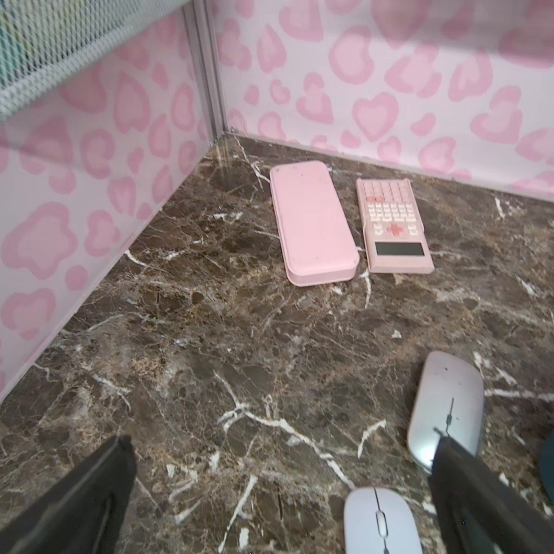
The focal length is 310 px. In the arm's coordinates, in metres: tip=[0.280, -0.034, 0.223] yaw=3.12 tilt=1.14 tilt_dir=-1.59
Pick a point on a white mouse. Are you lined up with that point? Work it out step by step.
White mouse: at (381, 523)
Where the gripper would land if lowered straight down: (281, 507)
Gap right in the image ≈ 0.078 m
Gap up in the image ≈ -0.011 m
Image right, in the arm's axes = (cos(yaw), sin(yaw)) = (cos(3.12), sin(3.12)) = (-1.000, 0.022)
Image up, in the arm's axes = (-sin(yaw), cos(yaw)) = (-0.022, -1.000)
Move = gap right · image right + gap up · image up = 0.078 · (-1.000, 0.022) + (-0.011) · (-0.022, -1.000) = (-0.078, 0.013) m
Goal = tip + move = (0.280, -0.034) + (-0.078, 0.013) = (0.202, -0.021) m
Length of the move = √((-0.078)² + 0.013²) = 0.079 m
Lined up (within 0.02 m)? 0.079 ≥ 0.02, so no
